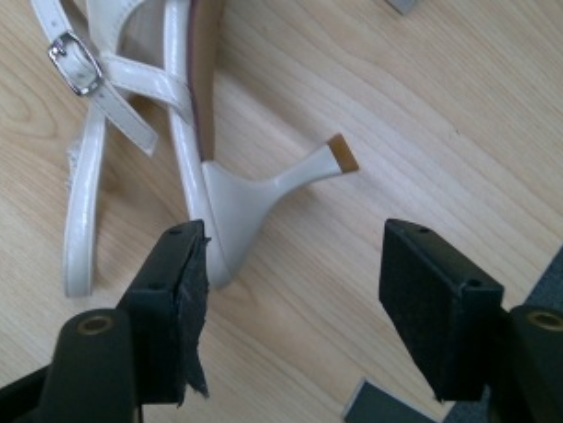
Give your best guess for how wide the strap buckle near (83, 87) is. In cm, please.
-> 1.1cm
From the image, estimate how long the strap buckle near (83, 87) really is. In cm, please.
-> 1.8cm
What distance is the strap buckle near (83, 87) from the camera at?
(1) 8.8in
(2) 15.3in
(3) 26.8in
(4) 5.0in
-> 4
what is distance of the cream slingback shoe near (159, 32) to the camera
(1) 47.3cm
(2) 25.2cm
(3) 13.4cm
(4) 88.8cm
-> 3
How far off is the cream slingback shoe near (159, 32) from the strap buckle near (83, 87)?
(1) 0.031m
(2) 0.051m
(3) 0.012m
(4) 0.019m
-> 1
